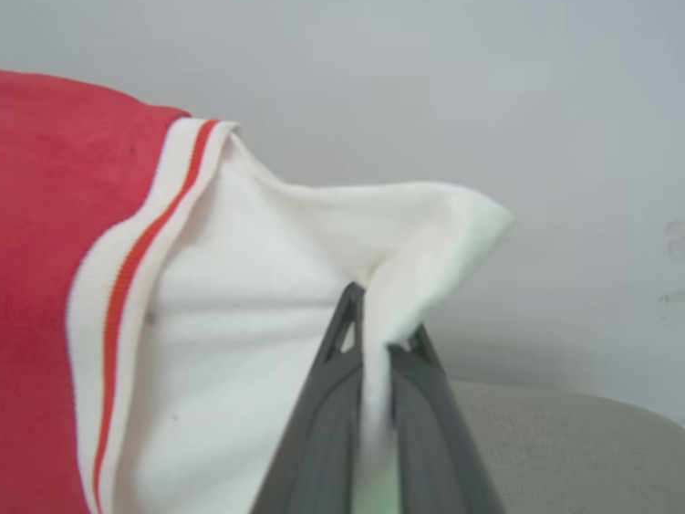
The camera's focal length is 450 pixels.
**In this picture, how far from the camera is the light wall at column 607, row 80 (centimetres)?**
36cm.

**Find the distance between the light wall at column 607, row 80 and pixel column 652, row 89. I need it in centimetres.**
4cm.

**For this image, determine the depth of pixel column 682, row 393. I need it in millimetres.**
625mm.

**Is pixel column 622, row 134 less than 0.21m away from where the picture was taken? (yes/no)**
No.

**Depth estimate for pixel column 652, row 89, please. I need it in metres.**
0.36m.

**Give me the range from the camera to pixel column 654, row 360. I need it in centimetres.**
58cm.

